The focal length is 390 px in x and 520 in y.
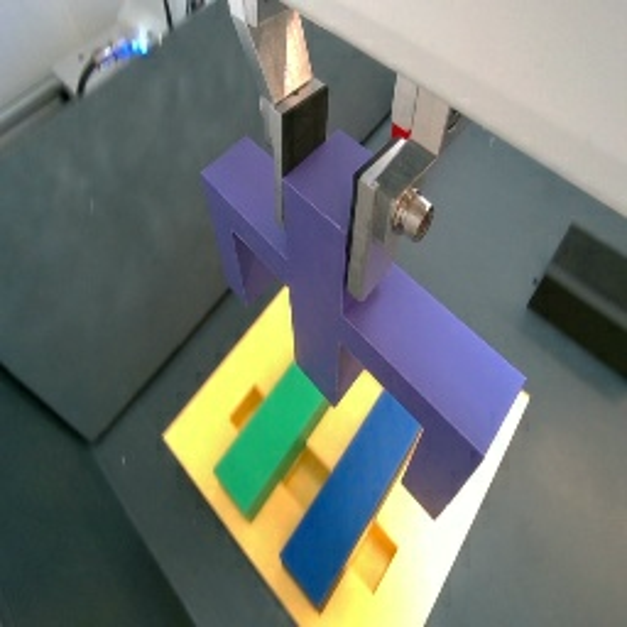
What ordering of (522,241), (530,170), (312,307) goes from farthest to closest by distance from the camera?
(530,170) > (522,241) > (312,307)

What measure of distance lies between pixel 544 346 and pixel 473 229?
138 millimetres

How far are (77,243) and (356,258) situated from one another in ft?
1.133

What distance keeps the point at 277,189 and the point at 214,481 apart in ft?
0.757

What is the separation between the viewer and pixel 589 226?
477 millimetres

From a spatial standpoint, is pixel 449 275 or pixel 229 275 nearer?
pixel 229 275

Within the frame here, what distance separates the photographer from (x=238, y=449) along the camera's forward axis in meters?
0.302

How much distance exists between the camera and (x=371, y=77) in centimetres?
55.7

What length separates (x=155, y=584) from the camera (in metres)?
0.323

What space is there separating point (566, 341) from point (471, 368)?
350 millimetres

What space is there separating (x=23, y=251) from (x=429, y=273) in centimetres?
42.5

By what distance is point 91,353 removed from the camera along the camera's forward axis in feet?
1.259

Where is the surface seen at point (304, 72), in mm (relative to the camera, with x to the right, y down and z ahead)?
(0, -64, 134)

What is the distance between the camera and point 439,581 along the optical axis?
28.1 cm

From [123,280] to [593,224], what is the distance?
0.561 m

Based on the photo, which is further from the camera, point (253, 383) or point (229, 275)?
point (253, 383)

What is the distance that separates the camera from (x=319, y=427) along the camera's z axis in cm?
33.4

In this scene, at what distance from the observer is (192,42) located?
0.421m

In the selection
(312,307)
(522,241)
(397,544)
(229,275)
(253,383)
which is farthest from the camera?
(522,241)

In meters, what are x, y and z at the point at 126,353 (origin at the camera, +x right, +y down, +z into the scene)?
(-0.189, 0.030, 0.401)

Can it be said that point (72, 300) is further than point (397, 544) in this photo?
Yes

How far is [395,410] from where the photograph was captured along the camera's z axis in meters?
0.308

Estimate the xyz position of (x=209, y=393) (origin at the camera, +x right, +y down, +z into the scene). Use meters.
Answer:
(-0.089, 0.053, 0.353)
